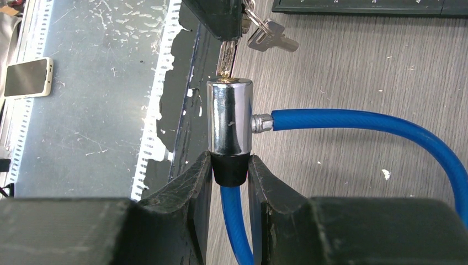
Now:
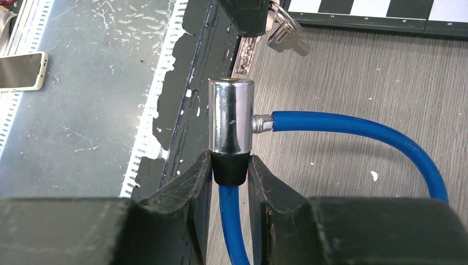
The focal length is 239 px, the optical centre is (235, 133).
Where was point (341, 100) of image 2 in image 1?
[348, 93]
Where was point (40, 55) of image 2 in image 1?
[45, 61]
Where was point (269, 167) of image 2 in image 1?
[273, 166]
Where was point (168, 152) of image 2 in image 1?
[173, 154]
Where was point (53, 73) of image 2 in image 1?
[59, 78]
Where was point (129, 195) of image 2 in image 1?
[139, 197]
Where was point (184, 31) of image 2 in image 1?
[181, 27]
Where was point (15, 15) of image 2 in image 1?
[21, 20]
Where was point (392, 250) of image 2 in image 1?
on the gripper
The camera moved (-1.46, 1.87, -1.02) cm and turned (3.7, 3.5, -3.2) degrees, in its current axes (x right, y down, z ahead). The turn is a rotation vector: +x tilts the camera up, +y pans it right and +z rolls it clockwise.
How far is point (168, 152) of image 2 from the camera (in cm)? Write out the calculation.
Same point in image 1: (173, 154)
Lens distortion: small
Corrected for the turn = (173, 154) rotated by (-3.7, -3.5, 3.2) degrees = (155, 166)
Disparity in y = 166 - 152 = 14 px
Pixels from centre = 166 - 133 = 33 px
Depth = (focal length × move down - pixels from centre × move ahead) / disparity = (239 × 1.87 - 33 × (-1.02)) / 14 = (446.93 - (-33.66)) / 14 = 480.59 / 14 = 34.3 cm
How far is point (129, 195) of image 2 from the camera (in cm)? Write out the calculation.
Same point in image 1: (139, 197)
Lens distortion: small
Corrected for the turn = (139, 197) rotated by (-3.7, -3.5, 3.2) degrees = (115, 210)
Disparity in y = 210 - 195 = 15 px
Pixels from centre = 210 - 133 = 77 px
Depth = (focal length × move down - pixels from centre × move ahead) / disparity = (239 × 1.87 - 77 × (-1.02)) / 15 = (446.93 - (-78.54)) / 15 = 525.47 / 15 = 35.0 cm
